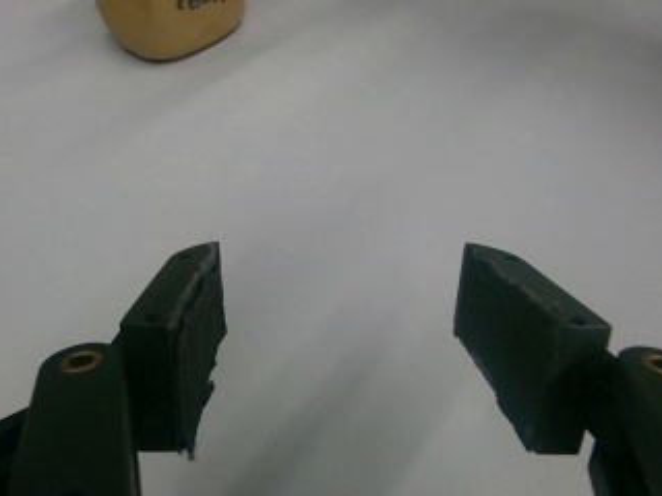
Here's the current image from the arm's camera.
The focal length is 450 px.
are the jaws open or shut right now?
they're open, with a wide gap between them.
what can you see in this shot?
two dark gripper fingers, a pale surface, and part of a tan object with dark lettering at the top left.
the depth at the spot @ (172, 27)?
23.9 centimetres
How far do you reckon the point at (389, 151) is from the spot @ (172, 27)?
13.6 centimetres
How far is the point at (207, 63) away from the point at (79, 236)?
13.1 centimetres
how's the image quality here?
it's a bit soft and grainy, with dull, greyish lighting.
